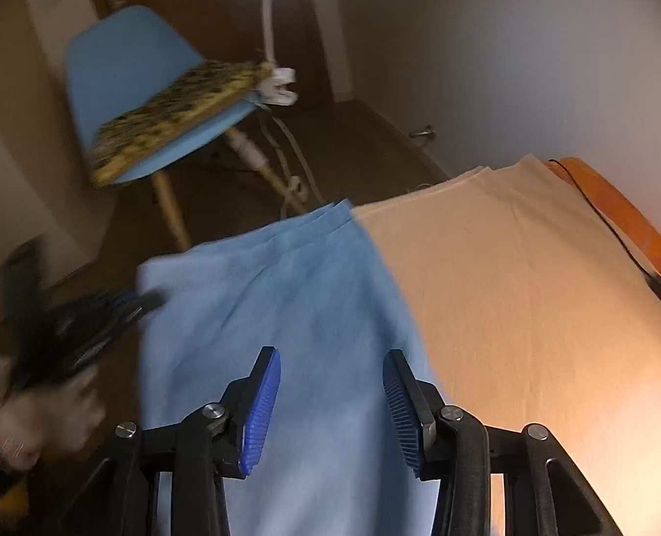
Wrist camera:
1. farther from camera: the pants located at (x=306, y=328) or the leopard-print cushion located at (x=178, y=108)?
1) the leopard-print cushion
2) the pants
1)
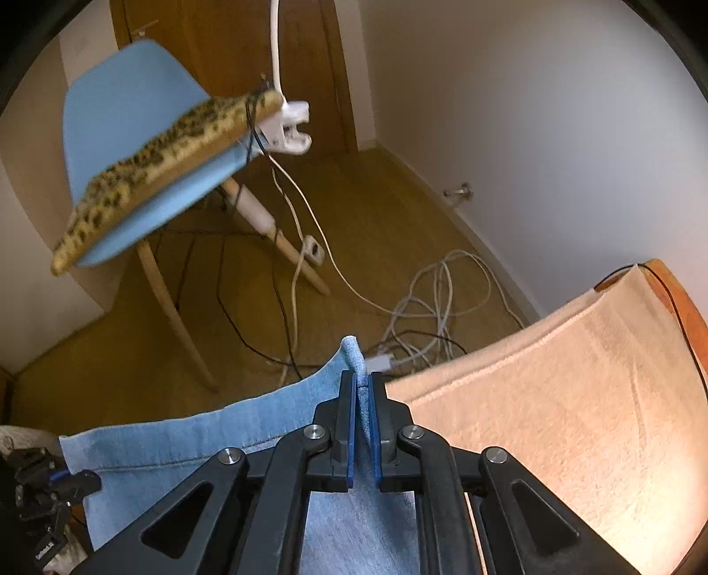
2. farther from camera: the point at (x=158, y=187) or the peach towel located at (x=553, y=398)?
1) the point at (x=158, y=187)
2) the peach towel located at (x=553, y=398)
1)
